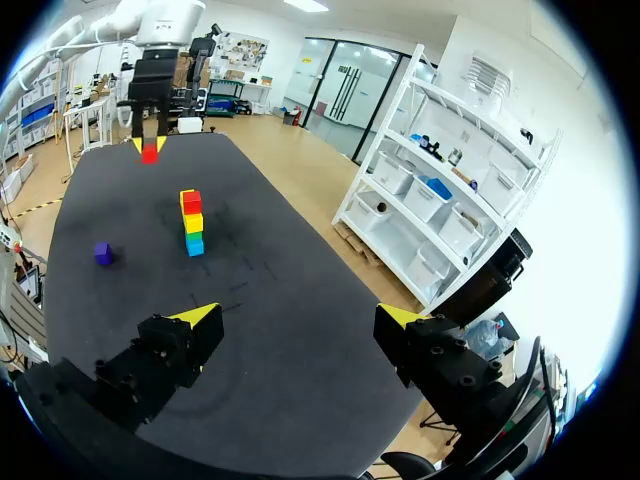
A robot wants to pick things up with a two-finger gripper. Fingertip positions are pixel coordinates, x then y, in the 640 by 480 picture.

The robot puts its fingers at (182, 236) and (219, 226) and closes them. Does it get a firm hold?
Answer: No

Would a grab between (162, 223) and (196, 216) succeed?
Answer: No

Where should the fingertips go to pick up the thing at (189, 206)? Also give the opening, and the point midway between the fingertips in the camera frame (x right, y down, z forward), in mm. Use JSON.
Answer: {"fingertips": [[177, 214], [205, 210]], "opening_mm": 53, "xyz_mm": [-201, -36, 333]}

